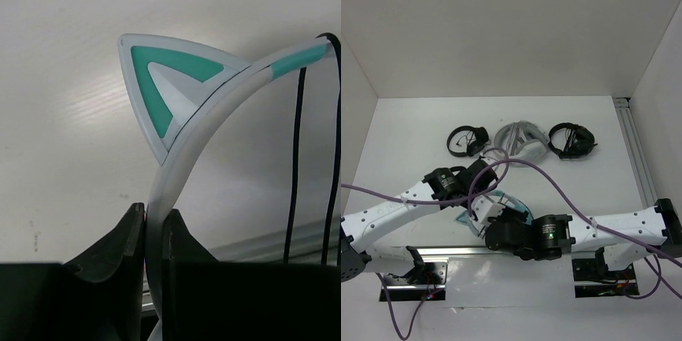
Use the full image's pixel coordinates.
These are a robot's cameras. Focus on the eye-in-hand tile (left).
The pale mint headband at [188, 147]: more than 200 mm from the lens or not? No.
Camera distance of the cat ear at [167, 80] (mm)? 121 mm.
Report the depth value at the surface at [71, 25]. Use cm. 27.6 cm.
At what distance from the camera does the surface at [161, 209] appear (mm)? 128 mm.
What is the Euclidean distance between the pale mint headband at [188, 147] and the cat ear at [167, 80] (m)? 0.027 m.
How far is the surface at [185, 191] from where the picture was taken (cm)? 30.6 cm.
